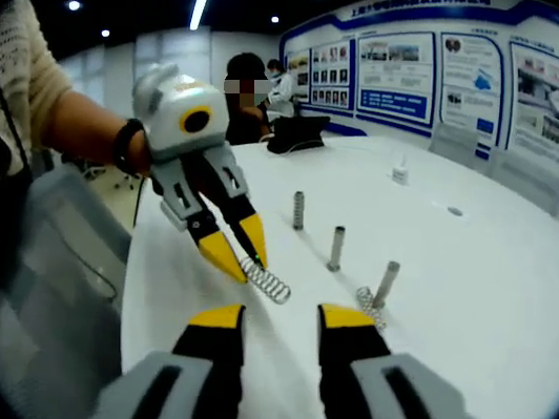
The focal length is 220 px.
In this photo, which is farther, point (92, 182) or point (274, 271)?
point (92, 182)

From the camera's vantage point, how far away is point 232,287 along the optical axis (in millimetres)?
228

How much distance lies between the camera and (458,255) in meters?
0.253

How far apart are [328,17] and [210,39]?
2.419m

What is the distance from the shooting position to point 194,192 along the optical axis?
0.601 ft

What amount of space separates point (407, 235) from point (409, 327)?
0.563 ft

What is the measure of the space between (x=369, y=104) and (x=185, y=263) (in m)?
2.908

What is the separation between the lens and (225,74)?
3865mm

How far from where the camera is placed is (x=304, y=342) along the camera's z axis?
170 mm

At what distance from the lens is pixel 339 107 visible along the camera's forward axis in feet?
9.804

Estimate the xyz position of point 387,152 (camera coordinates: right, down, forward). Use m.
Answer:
(0.426, -0.223, 0.783)

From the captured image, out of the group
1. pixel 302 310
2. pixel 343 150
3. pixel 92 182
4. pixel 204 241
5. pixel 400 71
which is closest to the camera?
pixel 204 241

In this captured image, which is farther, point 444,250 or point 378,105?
point 378,105

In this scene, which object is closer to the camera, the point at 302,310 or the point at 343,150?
the point at 302,310

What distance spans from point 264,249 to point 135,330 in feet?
0.522

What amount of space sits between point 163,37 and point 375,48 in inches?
154.54

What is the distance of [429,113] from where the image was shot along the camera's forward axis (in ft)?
5.667

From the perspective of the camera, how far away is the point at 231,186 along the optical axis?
196mm

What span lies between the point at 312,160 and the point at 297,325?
1.733 feet

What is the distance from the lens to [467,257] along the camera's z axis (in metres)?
0.246

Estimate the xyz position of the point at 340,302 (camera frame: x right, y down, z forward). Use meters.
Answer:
(0.063, 0.097, 0.208)

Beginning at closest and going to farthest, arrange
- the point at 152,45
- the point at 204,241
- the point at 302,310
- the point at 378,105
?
the point at 204,241
the point at 302,310
the point at 378,105
the point at 152,45

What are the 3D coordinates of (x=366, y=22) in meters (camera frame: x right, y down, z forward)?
(1.118, -2.412, 1.928)
